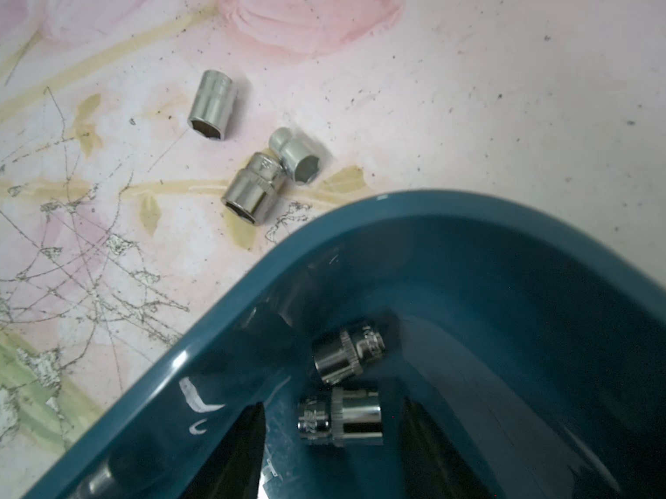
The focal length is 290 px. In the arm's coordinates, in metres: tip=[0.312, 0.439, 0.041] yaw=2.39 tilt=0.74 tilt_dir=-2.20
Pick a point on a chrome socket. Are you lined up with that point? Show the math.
Chrome socket: at (340, 418)
Going straight down, the gripper lands at: (332, 416)
Offset right in the image: about 0.003 m
Offset up in the image: about 0.000 m
Image right, in the arm's axes = (cos(yaw), sin(yaw)) = (cos(2.39), sin(2.39)) = (-0.731, 0.683)
Image up, in the arm's axes = (-sin(yaw), cos(yaw)) = (-0.683, -0.731)
Move = offset right * image right + offset up * image up = 0.003 * (-0.731, 0.683) + 0.000 * (-0.683, -0.731) = (-0.002, 0.002) m
Goal = tip + move = (0.312, 0.439) + (-0.002, 0.002) = (0.310, 0.441) m
Length of the move = sqrt((-0.002)^2 + 0.002^2) = 0.003 m
Lined up (within 0.02 m)? 0.003 < 0.02, so yes
